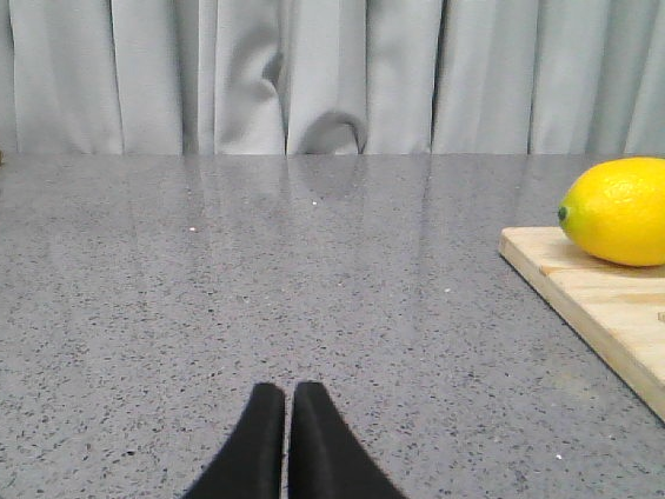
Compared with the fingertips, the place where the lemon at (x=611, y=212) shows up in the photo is higher.
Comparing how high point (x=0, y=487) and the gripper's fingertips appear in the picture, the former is lower.
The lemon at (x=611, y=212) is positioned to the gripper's right.
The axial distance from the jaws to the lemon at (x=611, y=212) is 8.5 in.
